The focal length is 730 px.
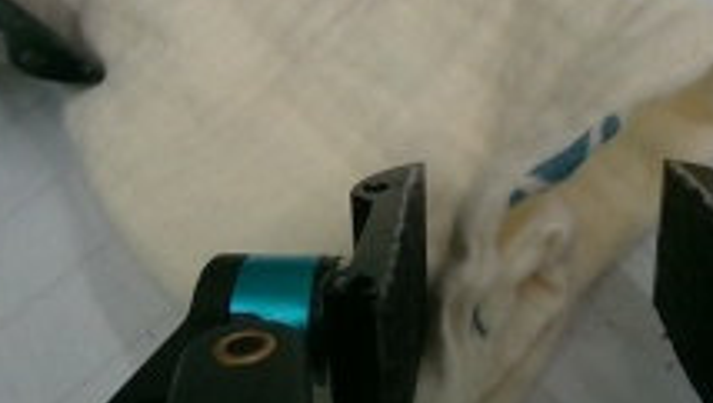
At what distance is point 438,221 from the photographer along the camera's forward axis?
10.2 cm

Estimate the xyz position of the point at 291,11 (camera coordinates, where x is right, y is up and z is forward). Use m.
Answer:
(-0.011, 0.035, 0.135)

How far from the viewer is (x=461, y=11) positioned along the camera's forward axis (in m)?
0.12

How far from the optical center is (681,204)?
0.08 metres

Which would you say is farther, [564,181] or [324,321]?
[564,181]

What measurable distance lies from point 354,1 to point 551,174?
5.5 cm

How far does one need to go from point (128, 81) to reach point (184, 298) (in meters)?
0.05

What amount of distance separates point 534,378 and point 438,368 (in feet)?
0.06

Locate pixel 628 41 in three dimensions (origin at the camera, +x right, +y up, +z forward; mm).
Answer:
(39, 23, 99)

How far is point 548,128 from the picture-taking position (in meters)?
0.10

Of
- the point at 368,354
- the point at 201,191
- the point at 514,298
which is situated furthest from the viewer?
the point at 201,191

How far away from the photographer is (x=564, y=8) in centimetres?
11.1

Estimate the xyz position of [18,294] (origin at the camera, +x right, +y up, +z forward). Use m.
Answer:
(-0.060, -0.017, 0.140)

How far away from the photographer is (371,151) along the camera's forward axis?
11.4 centimetres

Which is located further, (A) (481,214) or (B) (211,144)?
(B) (211,144)

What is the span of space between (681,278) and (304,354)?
0.05 m

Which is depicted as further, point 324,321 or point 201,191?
point 201,191

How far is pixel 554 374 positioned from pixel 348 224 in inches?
1.47

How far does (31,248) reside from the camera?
0.14 m

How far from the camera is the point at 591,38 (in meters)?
0.10

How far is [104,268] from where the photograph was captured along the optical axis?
0.444ft

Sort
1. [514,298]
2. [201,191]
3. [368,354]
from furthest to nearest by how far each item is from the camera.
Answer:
[201,191], [514,298], [368,354]

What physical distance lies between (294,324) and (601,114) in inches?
1.96
